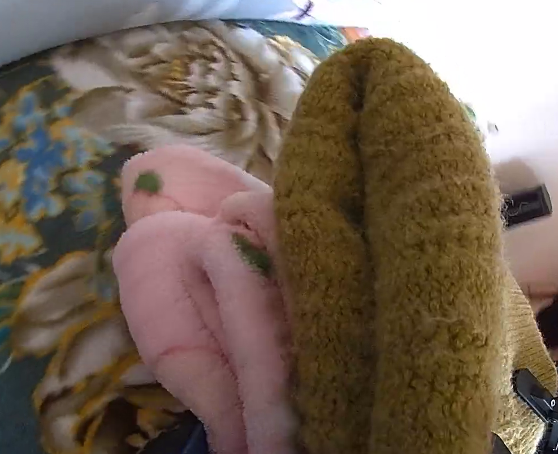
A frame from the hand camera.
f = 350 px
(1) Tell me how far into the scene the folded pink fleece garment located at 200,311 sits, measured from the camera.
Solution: 9.6 cm
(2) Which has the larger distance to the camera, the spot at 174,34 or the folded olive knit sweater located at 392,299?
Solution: The spot at 174,34
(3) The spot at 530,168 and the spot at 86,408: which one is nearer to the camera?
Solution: The spot at 86,408
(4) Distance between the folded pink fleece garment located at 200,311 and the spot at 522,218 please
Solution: 161.5 cm
